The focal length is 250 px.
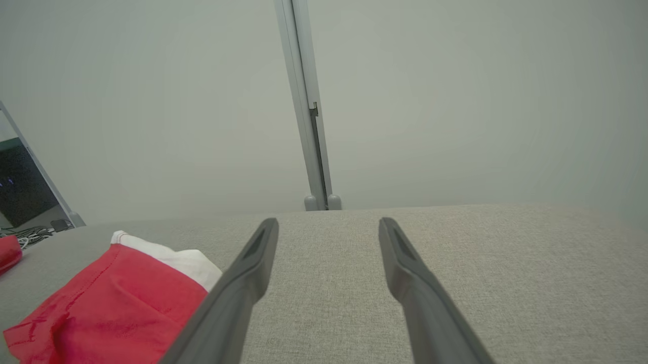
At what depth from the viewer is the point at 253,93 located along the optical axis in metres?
0.645

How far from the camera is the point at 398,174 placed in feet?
2.264

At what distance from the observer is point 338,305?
23.8cm

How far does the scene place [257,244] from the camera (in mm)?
92

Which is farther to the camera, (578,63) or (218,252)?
(578,63)

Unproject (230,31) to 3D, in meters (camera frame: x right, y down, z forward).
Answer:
(-0.219, -0.403, 0.582)

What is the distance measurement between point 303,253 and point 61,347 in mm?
231

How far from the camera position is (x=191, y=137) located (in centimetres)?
73.2

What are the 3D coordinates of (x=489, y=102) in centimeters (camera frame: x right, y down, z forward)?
(38.5, -22.9, 56.7)

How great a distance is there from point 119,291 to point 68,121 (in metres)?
0.904

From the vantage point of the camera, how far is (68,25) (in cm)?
61.9

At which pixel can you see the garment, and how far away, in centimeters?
(102, 298), 21.3 centimeters

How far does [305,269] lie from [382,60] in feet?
1.669

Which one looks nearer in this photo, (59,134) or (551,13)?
(551,13)

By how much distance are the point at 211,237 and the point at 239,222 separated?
5.5 centimetres

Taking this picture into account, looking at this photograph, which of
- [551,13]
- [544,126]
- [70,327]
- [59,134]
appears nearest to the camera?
[70,327]

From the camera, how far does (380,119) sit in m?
0.626

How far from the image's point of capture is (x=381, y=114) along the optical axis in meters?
0.621
